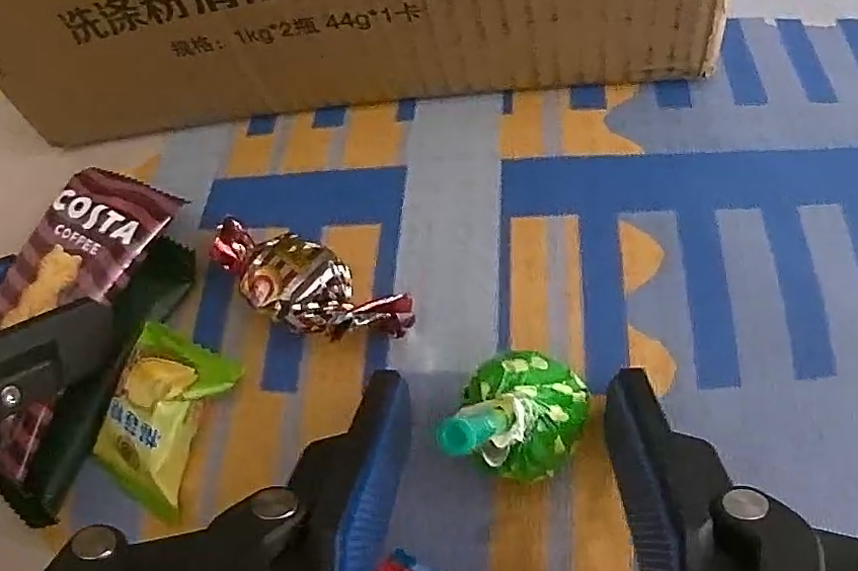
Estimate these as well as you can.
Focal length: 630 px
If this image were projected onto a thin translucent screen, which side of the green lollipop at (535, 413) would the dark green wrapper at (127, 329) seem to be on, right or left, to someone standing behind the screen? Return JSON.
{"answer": "right"}
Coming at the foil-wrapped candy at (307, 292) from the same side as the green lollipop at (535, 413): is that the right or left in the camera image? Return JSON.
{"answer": "right"}
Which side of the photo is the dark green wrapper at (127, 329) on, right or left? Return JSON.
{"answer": "left"}
